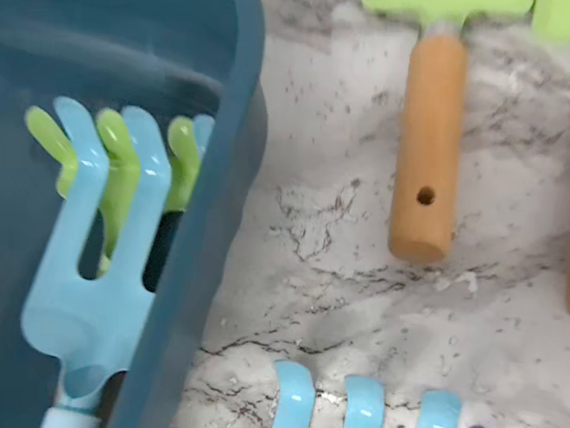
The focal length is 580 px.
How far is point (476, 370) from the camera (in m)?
0.213
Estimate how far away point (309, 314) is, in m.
0.227
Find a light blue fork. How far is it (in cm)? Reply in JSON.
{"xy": [81, 318], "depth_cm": 20.6}
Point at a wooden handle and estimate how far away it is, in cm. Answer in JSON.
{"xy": [433, 117], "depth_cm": 21.1}
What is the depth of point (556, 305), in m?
0.214
